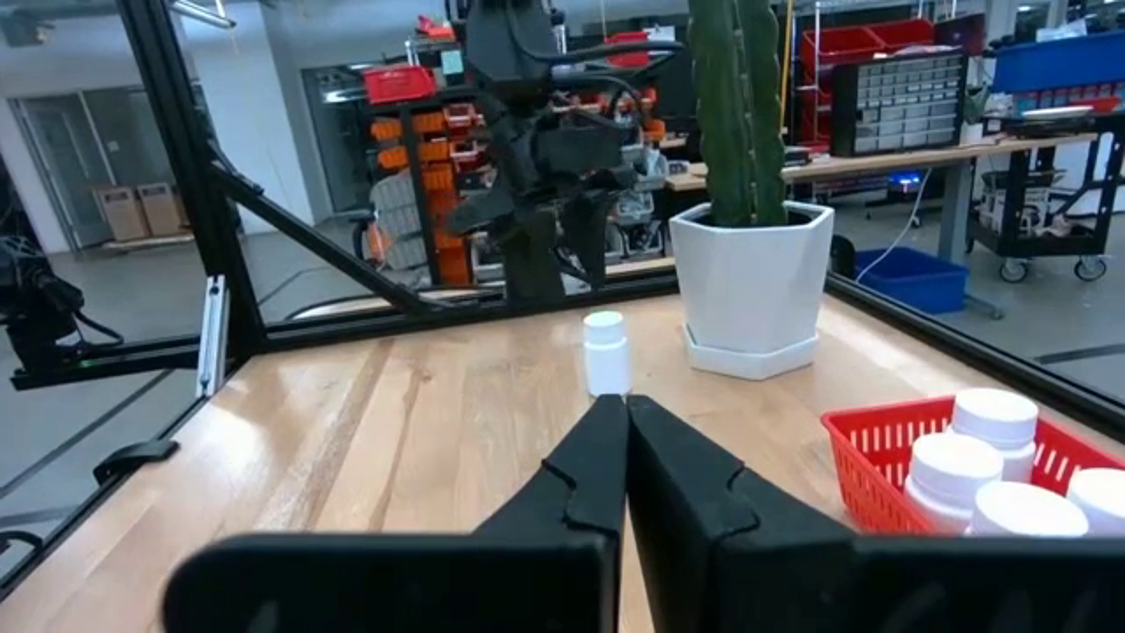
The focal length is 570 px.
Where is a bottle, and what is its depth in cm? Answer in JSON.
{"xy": [955, 463], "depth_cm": 26.0}
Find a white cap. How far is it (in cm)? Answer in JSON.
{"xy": [1022, 510], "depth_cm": 22.6}
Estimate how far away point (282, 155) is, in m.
4.618
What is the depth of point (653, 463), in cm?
7.9
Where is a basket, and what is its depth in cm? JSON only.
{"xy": [872, 433], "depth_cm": 32.8}
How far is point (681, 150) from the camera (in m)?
2.584
